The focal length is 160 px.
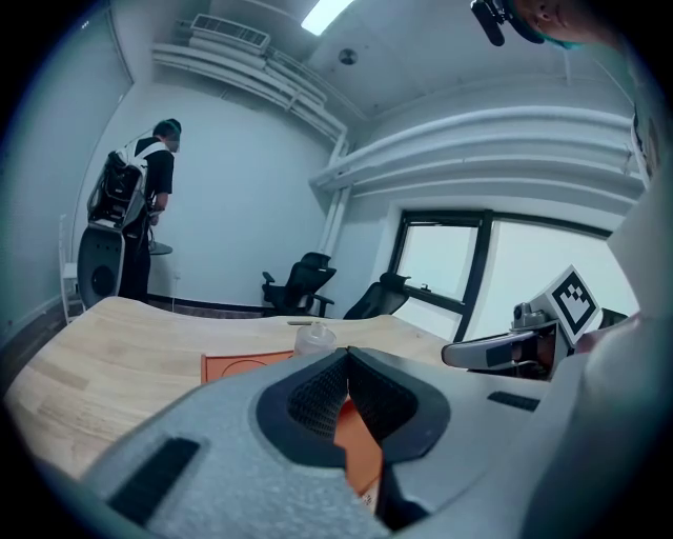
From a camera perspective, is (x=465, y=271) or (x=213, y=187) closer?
(x=465, y=271)

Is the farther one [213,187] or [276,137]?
[276,137]

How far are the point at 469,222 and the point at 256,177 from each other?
2367 mm

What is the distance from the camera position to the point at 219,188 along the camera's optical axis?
143.4cm

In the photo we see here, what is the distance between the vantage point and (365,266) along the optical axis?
5.664 feet

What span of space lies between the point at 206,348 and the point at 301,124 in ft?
9.030

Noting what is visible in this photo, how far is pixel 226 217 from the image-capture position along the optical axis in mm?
1557

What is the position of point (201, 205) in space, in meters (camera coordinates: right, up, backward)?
(-1.538, 0.709, -1.357)

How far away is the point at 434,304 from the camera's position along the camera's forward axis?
1352 millimetres

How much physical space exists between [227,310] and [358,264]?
1727mm

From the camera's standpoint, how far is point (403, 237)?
5.684ft

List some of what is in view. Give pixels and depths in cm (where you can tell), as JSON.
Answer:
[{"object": "bottle", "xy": [312, 338], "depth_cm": 23.3}, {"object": "box", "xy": [352, 436]}]

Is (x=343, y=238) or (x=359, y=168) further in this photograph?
(x=343, y=238)

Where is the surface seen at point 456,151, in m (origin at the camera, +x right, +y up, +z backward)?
(0.858, 0.878, -0.852)

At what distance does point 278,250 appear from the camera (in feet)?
6.604

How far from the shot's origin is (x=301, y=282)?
1506 millimetres

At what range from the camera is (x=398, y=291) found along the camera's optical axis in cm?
130.4

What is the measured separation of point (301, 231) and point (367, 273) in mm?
1128
